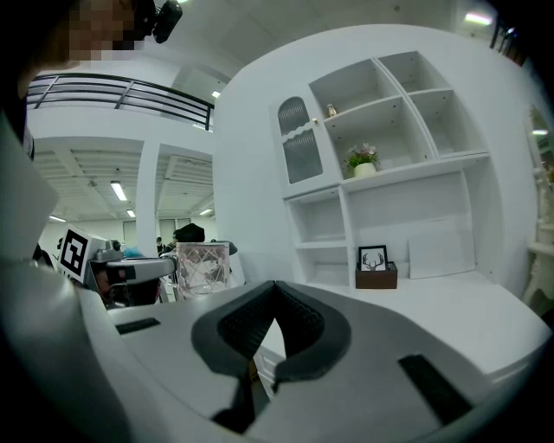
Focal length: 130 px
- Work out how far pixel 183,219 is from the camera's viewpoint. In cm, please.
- 510.6 cm
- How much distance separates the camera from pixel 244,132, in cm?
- 124.7 cm
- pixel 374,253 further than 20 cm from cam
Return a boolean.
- True
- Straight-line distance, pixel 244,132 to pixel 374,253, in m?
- 1.564 m
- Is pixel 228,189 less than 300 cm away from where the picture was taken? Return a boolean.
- True
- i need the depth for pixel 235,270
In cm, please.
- 100.3 cm
